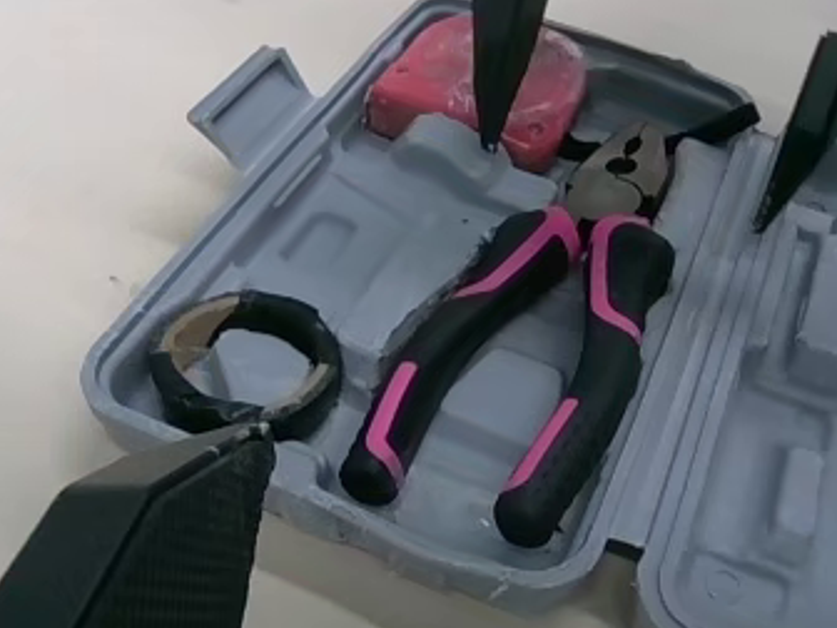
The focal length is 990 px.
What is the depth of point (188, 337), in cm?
23.1
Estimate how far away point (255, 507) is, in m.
0.094
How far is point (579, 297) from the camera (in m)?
0.264
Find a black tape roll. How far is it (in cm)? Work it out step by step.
Location: (320, 375)
Edges: (150, 355), (341, 371)
Size in pixels = √((341 - 150)² + (371 - 355)²) = 192 px
True size ≈ 4.3 cm
Distance = focal length × true size / size in pixels = 990 × 4.3 / 192 = 22.2 cm
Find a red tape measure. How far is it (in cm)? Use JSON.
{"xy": [439, 88], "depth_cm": 29.6}
